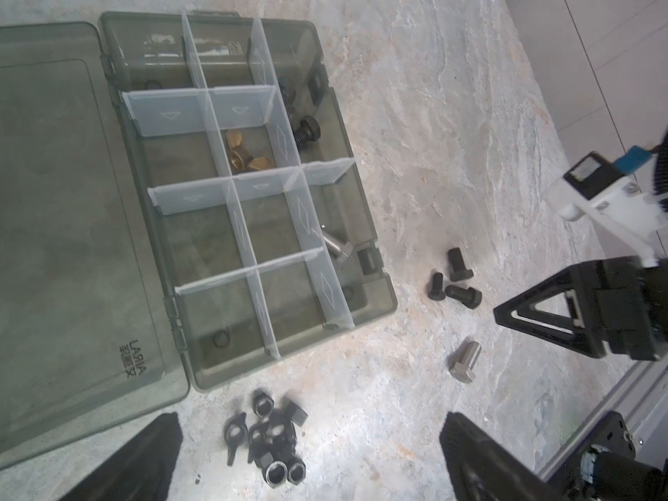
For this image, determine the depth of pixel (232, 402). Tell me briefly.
The camera is 0.247 m from pixel (232, 402).

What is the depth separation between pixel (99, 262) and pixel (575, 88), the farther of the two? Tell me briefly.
That's about 0.375 m.

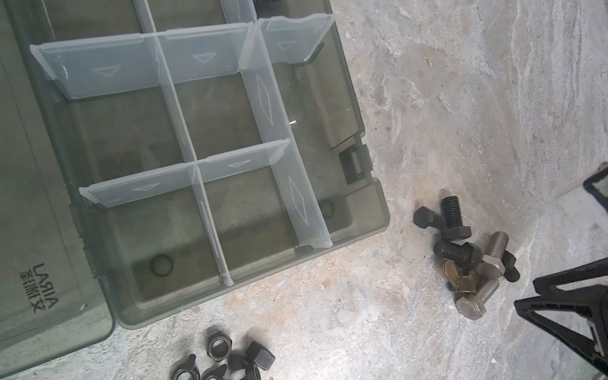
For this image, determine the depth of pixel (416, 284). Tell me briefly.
The camera is 0.300 m from pixel (416, 284).

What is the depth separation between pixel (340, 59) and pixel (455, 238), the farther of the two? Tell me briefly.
That's about 0.055 m.

